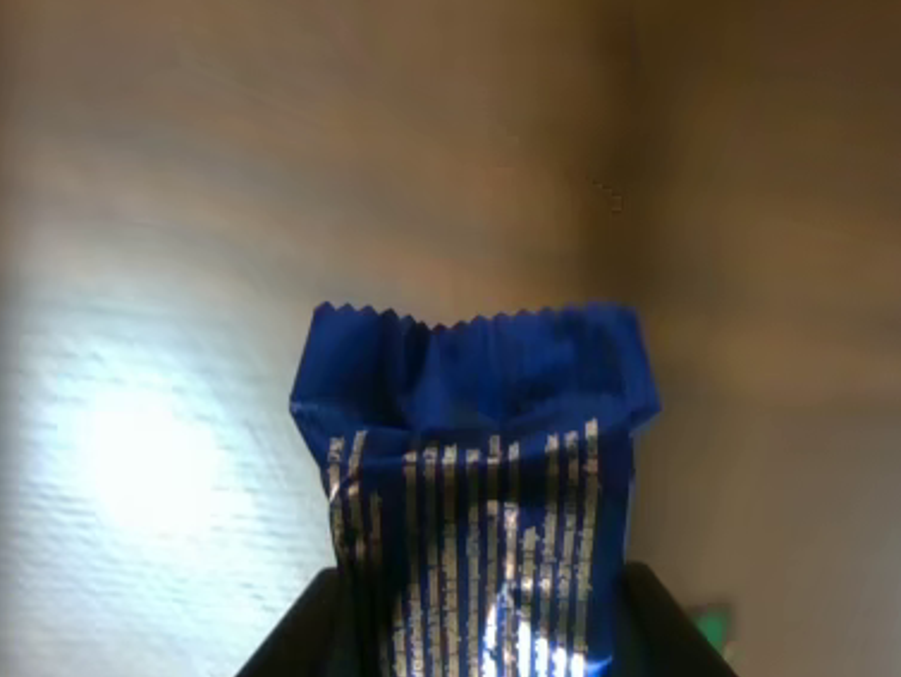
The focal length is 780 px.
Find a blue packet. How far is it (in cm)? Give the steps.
Pixel: (469, 419)
Edges: (333, 539), (624, 539)
Size in pixels = 624 − 333 = 291 px
Real size ≈ 3.1 cm
Depth = focal length × real size ÷ size in pixels = 780 × 3.1 ÷ 291 = 8.3 cm
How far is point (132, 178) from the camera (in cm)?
15.6
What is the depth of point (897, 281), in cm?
17.1
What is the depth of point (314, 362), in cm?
8.4
